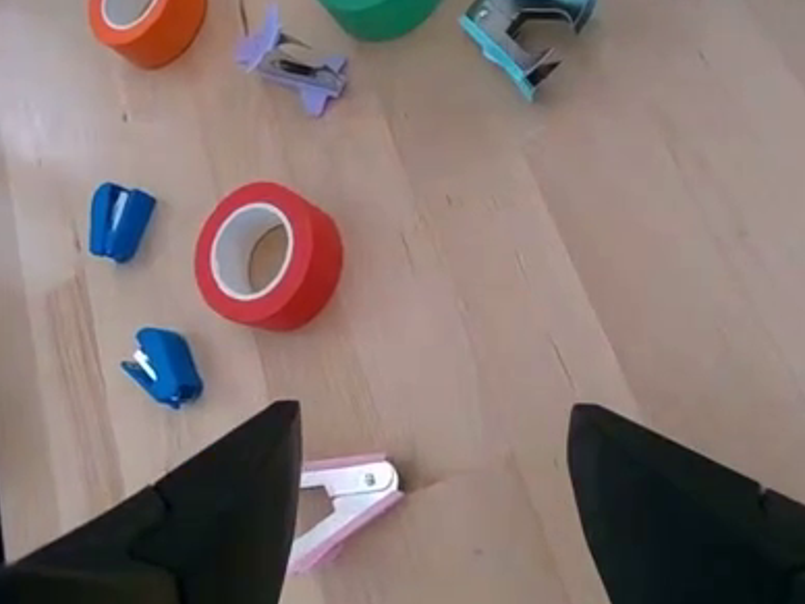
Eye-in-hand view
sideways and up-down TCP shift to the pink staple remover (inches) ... left 0.7, then down 3.7
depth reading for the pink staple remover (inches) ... 10.2
